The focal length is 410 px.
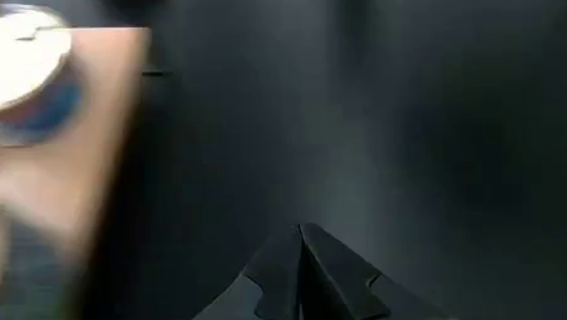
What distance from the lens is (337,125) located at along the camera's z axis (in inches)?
11.62

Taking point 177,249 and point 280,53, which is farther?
point 280,53

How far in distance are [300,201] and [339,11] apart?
6.90 inches

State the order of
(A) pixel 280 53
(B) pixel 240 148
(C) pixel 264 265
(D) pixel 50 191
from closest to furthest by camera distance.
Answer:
(C) pixel 264 265 < (D) pixel 50 191 < (B) pixel 240 148 < (A) pixel 280 53

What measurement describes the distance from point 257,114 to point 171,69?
0.289 ft

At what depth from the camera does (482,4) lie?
1.114 ft

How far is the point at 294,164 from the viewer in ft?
0.929

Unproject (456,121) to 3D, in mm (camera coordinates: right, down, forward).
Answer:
(121, -27, 290)

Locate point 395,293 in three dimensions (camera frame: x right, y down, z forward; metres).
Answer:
(0.019, 0.022, 0.068)

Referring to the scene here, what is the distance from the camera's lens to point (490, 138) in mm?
282

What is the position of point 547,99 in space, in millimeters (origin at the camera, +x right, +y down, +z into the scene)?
(186, -42, 293)

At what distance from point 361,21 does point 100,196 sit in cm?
24.4

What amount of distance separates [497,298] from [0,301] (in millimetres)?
257

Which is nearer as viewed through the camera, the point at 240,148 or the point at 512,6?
the point at 240,148

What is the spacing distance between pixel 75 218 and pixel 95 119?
6.9 centimetres

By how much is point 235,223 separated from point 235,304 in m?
0.206

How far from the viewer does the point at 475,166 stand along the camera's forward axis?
0.895 feet

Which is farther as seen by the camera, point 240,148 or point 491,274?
point 240,148

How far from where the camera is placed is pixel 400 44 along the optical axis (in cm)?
32.7

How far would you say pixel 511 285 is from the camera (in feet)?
0.775

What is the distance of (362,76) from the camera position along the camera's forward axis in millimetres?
314

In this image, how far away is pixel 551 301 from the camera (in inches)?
9.08

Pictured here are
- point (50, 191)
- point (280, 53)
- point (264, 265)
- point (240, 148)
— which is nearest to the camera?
point (264, 265)
